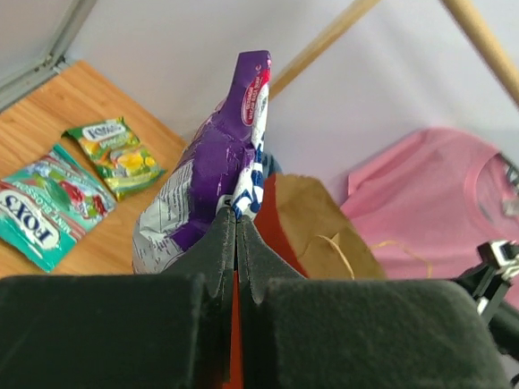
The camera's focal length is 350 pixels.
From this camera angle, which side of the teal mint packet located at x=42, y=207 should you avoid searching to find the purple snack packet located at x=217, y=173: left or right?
left
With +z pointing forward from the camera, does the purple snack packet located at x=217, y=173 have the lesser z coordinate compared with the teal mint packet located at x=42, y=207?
yes
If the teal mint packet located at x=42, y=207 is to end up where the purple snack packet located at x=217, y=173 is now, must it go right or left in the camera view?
right
